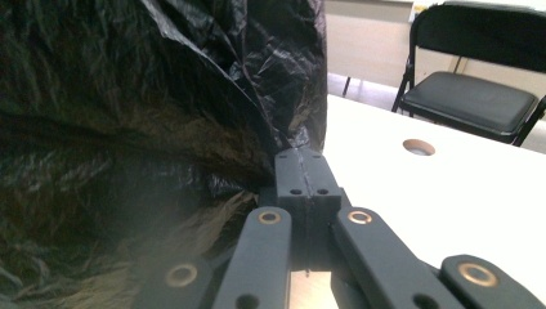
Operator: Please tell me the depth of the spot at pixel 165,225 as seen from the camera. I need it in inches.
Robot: Somewhere near 4.0 inches.
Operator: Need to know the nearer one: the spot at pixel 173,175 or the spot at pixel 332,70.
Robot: The spot at pixel 173,175, by the look of it.
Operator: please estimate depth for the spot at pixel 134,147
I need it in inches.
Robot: The spot at pixel 134,147 sits about 3.7 inches away.
